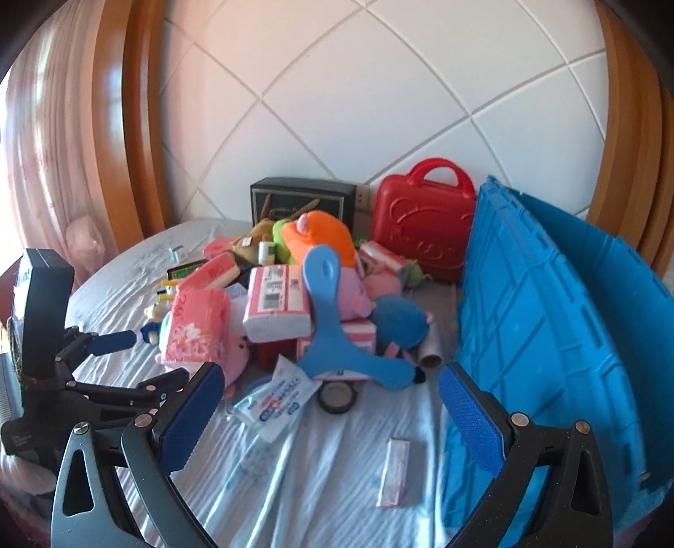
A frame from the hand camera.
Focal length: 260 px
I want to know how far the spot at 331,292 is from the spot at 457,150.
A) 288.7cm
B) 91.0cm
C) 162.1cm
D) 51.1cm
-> D) 51.1cm
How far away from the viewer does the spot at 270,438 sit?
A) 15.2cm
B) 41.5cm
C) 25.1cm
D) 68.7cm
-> C) 25.1cm
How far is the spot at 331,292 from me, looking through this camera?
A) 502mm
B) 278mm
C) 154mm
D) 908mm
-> B) 278mm
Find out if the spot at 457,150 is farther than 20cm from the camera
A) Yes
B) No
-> A) Yes
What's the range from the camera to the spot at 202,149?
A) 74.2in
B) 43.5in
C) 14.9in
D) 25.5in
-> D) 25.5in
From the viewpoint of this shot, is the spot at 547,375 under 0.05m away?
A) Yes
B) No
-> B) No
